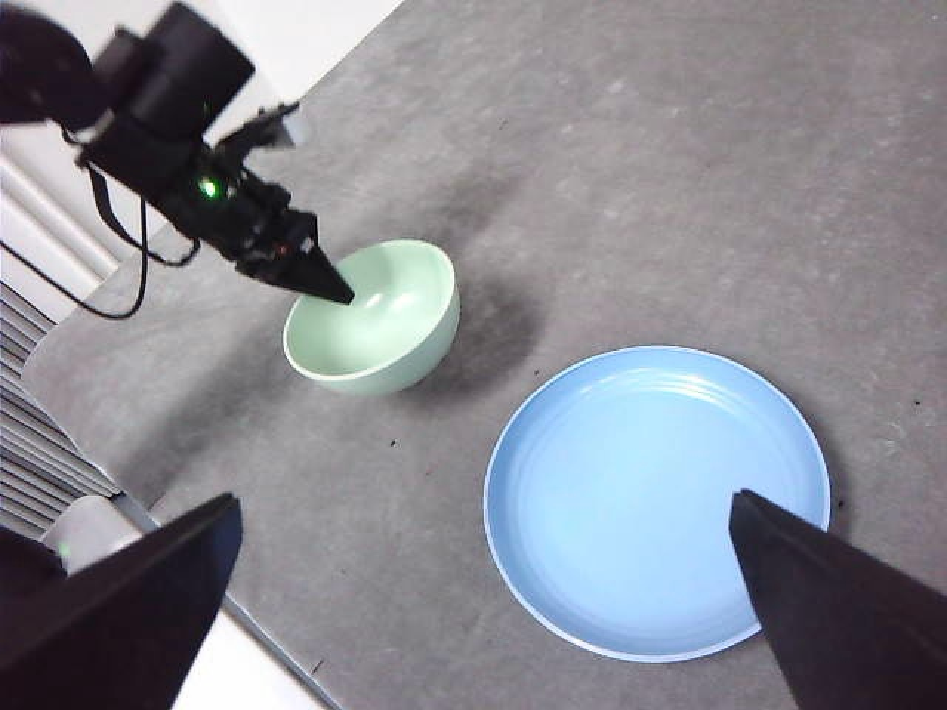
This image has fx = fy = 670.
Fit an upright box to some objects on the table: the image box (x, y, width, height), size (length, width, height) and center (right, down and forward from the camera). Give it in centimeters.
1. light green bowl: [283, 240, 177, 155]; [13.6, 13.4, 8.1]; [-6.3, -1.9, 51.8] cm

